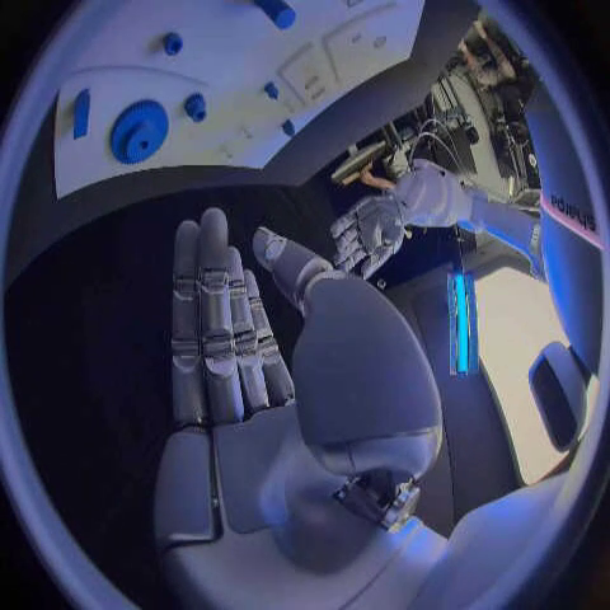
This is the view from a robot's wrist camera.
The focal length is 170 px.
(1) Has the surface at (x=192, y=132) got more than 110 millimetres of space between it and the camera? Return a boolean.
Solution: True
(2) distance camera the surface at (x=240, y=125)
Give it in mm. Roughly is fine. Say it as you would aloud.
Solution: One hundred ninety millimetres
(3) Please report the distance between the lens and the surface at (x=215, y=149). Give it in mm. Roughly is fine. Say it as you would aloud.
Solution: Two hundred one millimetres
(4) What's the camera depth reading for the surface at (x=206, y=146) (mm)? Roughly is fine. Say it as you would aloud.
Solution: One hundred eighty-four millimetres
